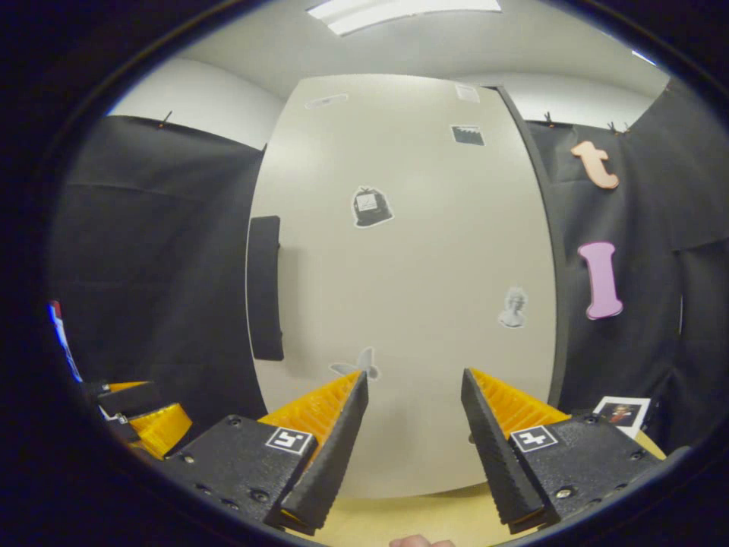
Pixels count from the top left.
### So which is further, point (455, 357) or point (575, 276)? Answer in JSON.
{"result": "point (575, 276)"}

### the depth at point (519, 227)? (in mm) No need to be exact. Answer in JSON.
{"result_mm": 239}

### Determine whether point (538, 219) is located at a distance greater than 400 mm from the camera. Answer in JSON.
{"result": false}

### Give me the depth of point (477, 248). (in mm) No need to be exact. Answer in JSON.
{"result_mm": 240}

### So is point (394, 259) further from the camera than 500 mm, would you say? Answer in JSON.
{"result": false}

